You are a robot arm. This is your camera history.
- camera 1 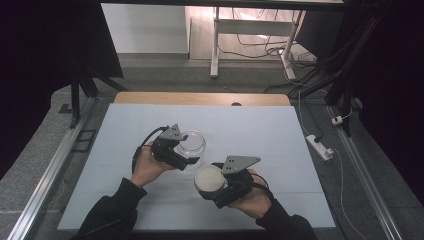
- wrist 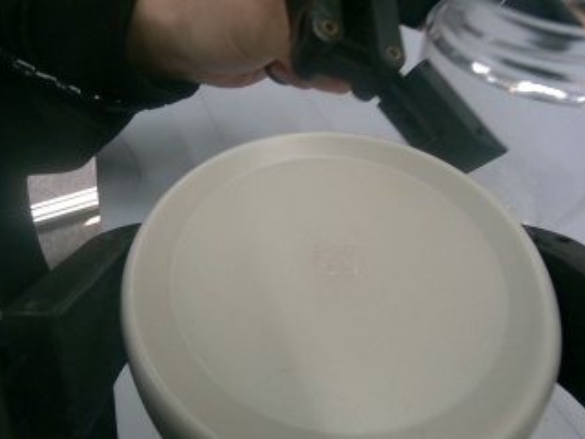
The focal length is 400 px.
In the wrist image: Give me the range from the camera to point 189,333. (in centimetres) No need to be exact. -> approximately 7 cm
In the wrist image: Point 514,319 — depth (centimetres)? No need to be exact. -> approximately 7 cm
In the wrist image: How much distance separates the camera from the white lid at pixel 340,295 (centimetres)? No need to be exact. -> approximately 7 cm
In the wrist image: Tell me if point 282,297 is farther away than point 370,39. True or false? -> false
